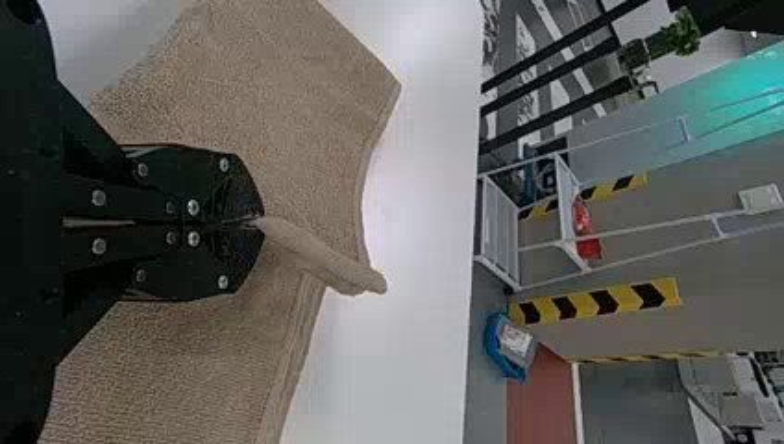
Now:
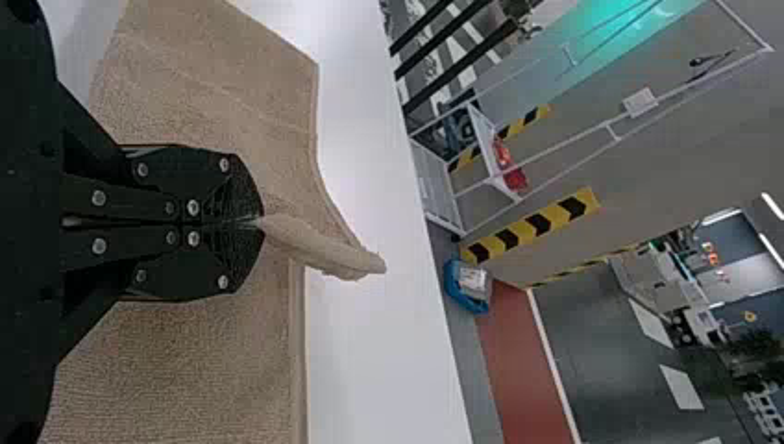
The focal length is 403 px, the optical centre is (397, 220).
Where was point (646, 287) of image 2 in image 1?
[712, 391]
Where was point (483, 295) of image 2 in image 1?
[523, 361]
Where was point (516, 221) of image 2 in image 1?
[580, 292]
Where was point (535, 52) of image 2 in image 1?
[646, 116]
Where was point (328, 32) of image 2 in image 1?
[414, 83]
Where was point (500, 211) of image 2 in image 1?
[563, 276]
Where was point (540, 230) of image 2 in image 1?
[604, 309]
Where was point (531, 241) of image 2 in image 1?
[590, 318]
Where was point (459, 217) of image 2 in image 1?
[517, 270]
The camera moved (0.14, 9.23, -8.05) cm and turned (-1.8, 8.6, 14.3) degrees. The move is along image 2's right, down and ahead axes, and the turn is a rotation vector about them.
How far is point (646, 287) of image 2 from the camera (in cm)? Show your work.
In image 1: (712, 391)
Lens distortion: small
With the camera's turn undone = (712, 391) rotated by (1.8, -8.6, -14.3) degrees = (649, 293)
Parallax in y = 293 - 287 = 6 px, too small to triangulate
Depth ~ 643.6 cm
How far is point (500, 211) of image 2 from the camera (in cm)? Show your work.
In image 1: (563, 276)
Lens distortion: small
With the camera's turn undone = (563, 276) rotated by (1.8, -8.6, -14.3) degrees = (503, 228)
Parallax in y = 228 - 211 = 17 px
Pixels from centre = 228 - 220 = 8 px
Depth = (focal length * move down - pixels from centre * move ahead) / parallax = (403 * 9.23 - 8 * (-8.05)) / 17 = (3719.69 - (-64.4)) / 17 = 3784.09 / 17 = 222.6 cm
